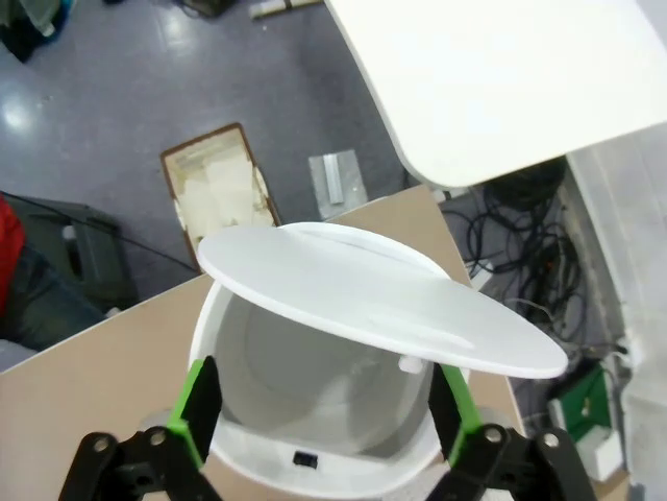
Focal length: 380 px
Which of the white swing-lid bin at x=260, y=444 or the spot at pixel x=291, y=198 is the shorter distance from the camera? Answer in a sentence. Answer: When the white swing-lid bin at x=260, y=444 and the spot at pixel x=291, y=198 are compared by distance to the camera, the closer is the white swing-lid bin at x=260, y=444.
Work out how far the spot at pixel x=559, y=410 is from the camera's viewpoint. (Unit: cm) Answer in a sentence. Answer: In this image, the depth of the spot at pixel x=559, y=410 is roughly 103.2cm.
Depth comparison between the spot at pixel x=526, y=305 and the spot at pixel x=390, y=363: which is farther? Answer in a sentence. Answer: From the camera's viewpoint, the farther of the spot at pixel x=526, y=305 and the spot at pixel x=390, y=363 is the spot at pixel x=526, y=305.
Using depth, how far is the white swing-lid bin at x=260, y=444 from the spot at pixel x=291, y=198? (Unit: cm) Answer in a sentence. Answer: A string stretched from the white swing-lid bin at x=260, y=444 to the spot at pixel x=291, y=198 would measure 108.3cm.
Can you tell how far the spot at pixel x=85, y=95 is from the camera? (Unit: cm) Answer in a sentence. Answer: The distance from the camera to the spot at pixel x=85, y=95 comes out to 115.4cm.
